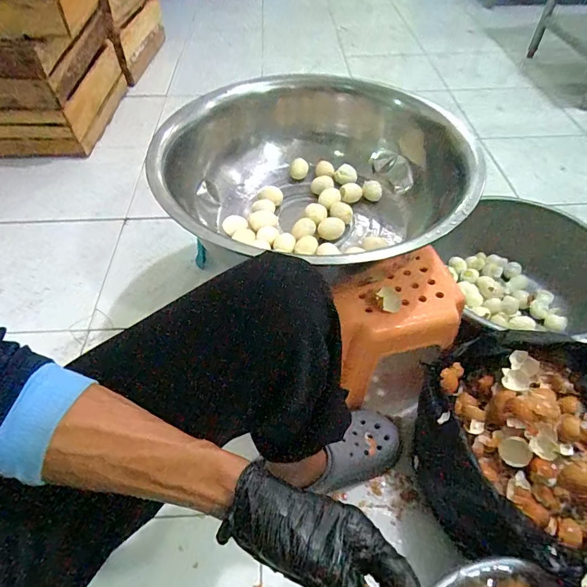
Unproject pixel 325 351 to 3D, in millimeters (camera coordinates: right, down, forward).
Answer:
(32, 59, 420)

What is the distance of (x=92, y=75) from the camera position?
1.485m

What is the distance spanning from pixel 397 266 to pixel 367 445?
0.322m

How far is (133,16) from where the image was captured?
174.9cm

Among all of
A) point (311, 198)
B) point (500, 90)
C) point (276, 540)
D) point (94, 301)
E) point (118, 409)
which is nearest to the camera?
point (276, 540)

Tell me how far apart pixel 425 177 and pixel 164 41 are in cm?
172.5

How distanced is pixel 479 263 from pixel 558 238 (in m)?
0.179

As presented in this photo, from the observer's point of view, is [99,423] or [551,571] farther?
[551,571]

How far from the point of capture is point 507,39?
185.1 cm

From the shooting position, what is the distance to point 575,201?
133.0 cm

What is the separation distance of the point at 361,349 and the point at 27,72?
1271 millimetres

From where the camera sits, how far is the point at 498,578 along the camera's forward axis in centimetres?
52.8

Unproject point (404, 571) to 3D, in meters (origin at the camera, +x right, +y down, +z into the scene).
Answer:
(0.082, 0.207, 0.308)

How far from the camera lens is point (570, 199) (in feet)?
4.454

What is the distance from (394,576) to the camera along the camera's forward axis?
11.95 inches

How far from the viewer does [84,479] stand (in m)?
0.324

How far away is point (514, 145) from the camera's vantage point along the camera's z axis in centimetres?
147.5

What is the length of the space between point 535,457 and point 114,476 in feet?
1.854

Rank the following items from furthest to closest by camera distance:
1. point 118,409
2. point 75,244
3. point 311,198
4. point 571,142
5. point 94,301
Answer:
1. point 571,142
2. point 75,244
3. point 94,301
4. point 311,198
5. point 118,409

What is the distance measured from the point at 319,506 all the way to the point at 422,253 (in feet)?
1.876

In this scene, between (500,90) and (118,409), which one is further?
(500,90)

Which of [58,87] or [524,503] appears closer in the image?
[524,503]

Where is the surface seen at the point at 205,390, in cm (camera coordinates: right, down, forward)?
(-9.4, 10.4, 44.3)
